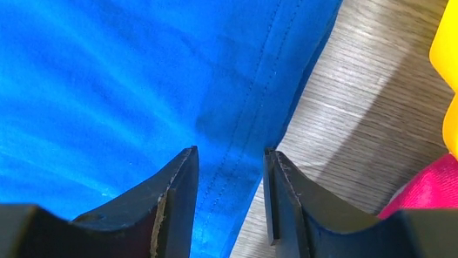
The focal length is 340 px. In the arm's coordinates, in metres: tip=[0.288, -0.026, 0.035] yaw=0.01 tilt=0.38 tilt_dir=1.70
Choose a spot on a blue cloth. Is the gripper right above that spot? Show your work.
Blue cloth: pixel (131, 36)
Going straight down, the gripper lands at: (234, 137)
Error right in the picture ≈ -0.045 m
Error up in the picture ≈ 0.047 m
Picture right, in the arm's axes = (cos(yaw), sin(yaw)) = (cos(0.01), sin(0.01)) = (1.000, 0.010)
Picture up, in the arm's axes = (-sin(yaw), cos(yaw)) = (-0.010, 1.000)
Move = error right × picture right + error up × picture up = -0.045 × (1.000, 0.010) + 0.047 × (-0.010, 1.000) = (-0.045, 0.047) m
New position = tip + move = (0.288, -0.026) + (-0.045, 0.047) = (0.243, 0.021) m
Distance to move = √((-0.045)² + 0.047²) = 0.065 m
Lined up (within 0.02 m)? 0.065 ≥ 0.02, so no
